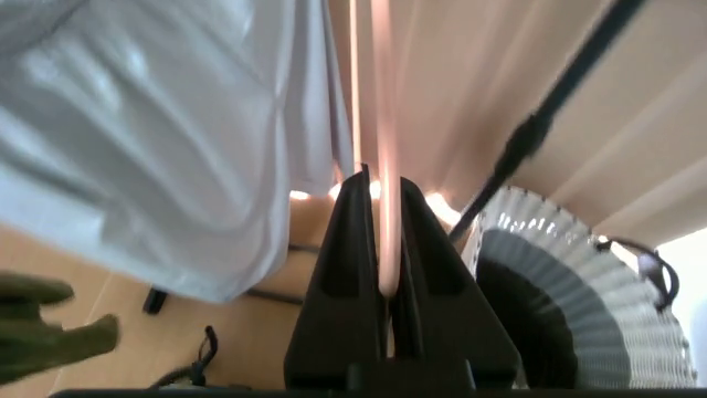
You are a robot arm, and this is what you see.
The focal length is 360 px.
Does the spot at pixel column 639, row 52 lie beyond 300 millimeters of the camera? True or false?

true

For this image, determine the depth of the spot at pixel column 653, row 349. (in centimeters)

68.0 centimeters

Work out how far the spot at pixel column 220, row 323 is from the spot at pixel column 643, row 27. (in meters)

1.112 meters

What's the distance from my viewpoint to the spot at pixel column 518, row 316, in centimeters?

96.3 centimeters

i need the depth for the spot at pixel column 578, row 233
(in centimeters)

76.5 centimeters

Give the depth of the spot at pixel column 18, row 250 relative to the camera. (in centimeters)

105.3 centimeters

